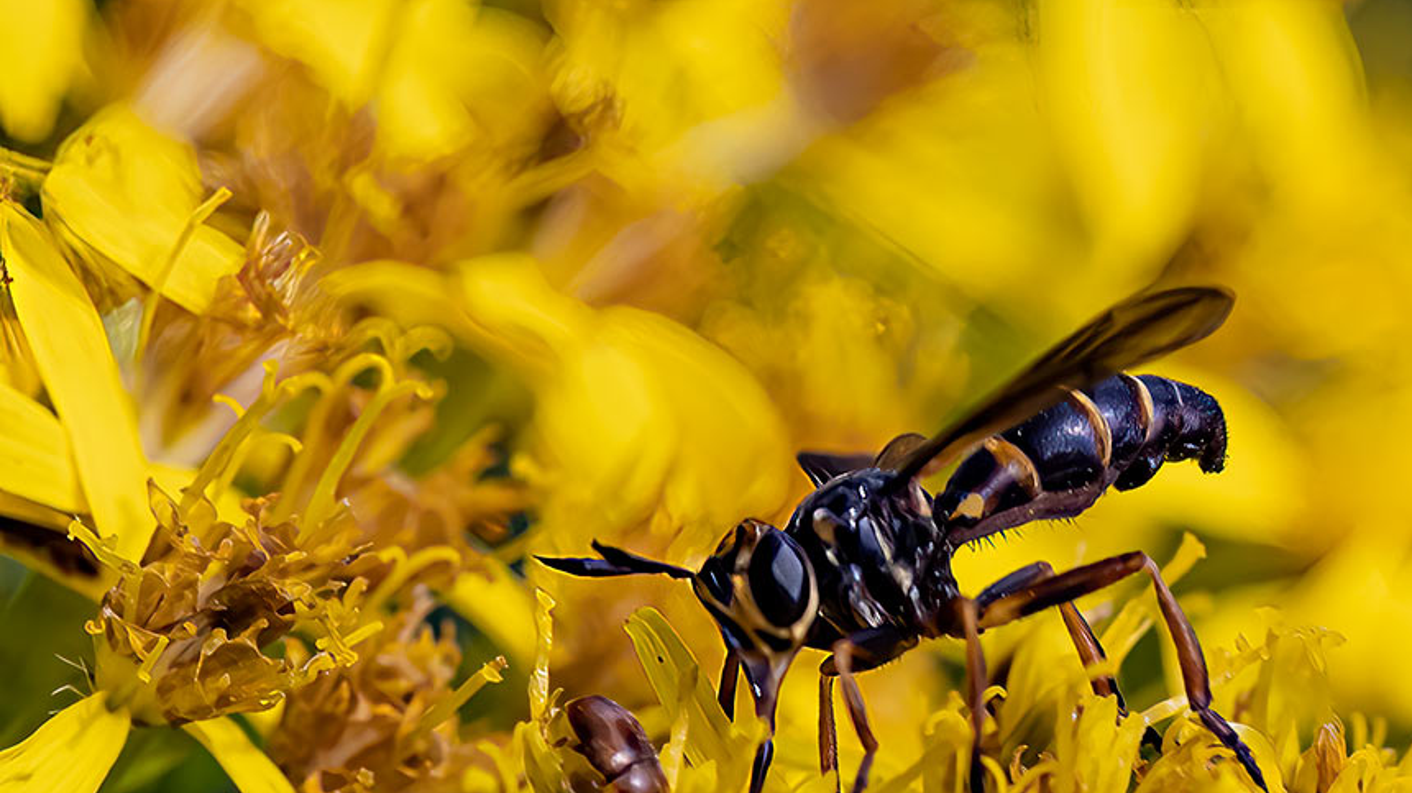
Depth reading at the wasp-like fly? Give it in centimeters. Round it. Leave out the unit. 6
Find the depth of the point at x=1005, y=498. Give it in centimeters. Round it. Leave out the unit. 6
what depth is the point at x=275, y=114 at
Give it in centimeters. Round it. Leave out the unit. 7
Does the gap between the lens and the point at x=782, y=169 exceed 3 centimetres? yes
